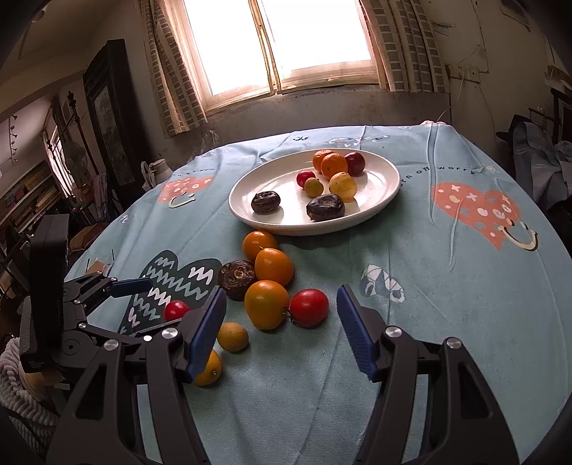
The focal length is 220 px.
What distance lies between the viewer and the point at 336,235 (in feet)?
0.80

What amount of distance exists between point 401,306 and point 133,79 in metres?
2.01

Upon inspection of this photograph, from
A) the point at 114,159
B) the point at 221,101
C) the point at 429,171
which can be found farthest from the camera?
the point at 114,159

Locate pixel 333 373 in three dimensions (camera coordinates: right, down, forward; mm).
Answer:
(35, 98, 129)

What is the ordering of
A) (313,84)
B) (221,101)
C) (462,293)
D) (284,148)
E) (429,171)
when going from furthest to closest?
(221,101), (313,84), (284,148), (429,171), (462,293)

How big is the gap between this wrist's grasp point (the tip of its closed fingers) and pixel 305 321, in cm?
4.3

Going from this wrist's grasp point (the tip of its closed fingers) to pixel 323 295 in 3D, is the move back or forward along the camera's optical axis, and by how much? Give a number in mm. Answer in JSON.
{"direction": "forward", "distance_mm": 38}

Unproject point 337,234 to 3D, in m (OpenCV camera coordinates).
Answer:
(0.062, 0.001, 0.244)

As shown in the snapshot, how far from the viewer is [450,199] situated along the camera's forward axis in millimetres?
228

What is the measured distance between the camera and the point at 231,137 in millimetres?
1242

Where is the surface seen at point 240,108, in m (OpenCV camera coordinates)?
(-0.251, -0.724, 1.113)

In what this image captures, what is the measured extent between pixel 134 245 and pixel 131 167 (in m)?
1.47

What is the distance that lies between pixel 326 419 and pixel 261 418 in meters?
0.04

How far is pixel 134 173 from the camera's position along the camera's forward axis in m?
1.38

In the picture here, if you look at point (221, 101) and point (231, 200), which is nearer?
point (231, 200)

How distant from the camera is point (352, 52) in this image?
77.1 centimetres

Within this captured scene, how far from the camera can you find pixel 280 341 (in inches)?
6.38

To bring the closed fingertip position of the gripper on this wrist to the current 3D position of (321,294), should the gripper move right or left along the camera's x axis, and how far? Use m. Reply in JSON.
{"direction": "right", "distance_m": 0.029}

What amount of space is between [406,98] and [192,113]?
1182mm

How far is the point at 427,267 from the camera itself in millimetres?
169

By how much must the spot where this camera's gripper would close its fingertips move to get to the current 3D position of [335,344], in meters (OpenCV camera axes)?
(0.038, 0.047, 0.018)

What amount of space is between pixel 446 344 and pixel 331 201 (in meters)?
0.21

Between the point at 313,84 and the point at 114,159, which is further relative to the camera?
the point at 114,159

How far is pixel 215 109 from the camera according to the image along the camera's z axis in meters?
1.14

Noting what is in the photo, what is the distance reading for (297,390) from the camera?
0.13 metres

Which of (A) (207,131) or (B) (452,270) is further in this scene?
(A) (207,131)

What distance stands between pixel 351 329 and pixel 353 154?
315mm
